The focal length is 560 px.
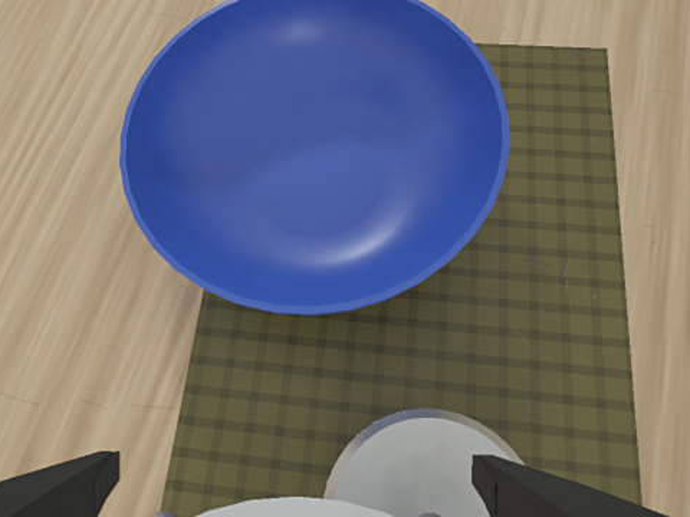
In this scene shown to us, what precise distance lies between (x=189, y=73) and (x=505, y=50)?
0.182m

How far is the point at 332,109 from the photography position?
31.5 centimetres

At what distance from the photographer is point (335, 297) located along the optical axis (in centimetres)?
25.2

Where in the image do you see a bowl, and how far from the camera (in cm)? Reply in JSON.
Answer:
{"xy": [314, 150], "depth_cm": 30.7}

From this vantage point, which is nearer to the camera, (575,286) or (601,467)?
(601,467)

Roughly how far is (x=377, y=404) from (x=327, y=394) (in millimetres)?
24

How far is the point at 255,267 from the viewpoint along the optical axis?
0.895 feet

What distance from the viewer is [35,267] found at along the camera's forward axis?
11.49 inches

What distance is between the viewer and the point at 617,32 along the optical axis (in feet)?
1.099

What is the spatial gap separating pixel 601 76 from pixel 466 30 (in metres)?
0.081

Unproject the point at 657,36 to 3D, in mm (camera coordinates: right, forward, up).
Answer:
(180, 333, 128)

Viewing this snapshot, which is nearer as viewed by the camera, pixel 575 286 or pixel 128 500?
pixel 128 500

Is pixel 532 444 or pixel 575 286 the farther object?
pixel 575 286

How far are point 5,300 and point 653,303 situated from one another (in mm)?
327

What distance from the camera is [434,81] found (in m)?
0.294

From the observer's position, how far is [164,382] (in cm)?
26.8

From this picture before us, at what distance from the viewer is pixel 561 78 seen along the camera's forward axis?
1.061 feet

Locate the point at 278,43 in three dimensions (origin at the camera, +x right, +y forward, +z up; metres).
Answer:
(-0.037, 0.307, 0.119)
